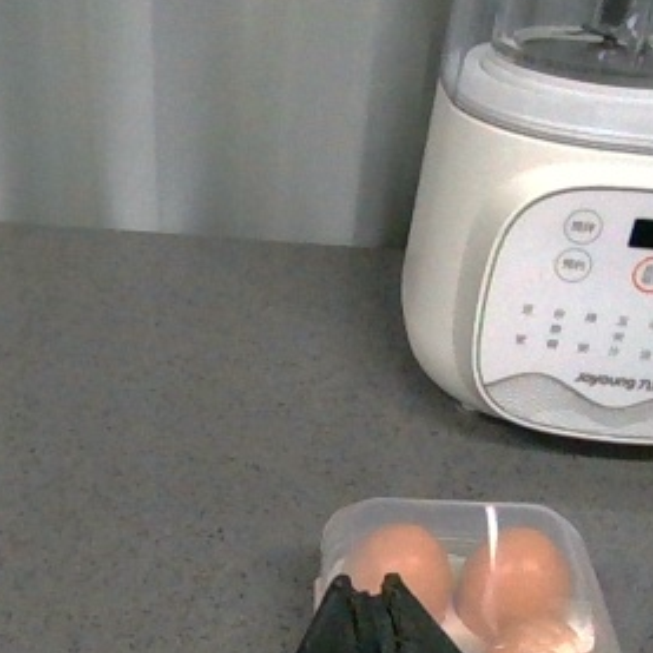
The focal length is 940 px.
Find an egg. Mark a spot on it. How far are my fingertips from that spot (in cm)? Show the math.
Where the fingertips would meet: at (350, 610), depth: about 10.2 cm
Egg: at (401, 550), depth: about 34.8 cm
Forward = object depth - fingertip depth = 34.8 - 10.2 = 24.6 cm
Right of the fingertips: about 4.1 cm
Down from the fingertips: about 2.9 cm
Distance = sqrt(forward^2 + right^2 + down^2) = sqrt(24.6^2 + 4.1^2 + 2.9^2) = 25.1 cm
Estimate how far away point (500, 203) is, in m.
0.443
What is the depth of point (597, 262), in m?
0.437
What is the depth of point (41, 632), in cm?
37.8
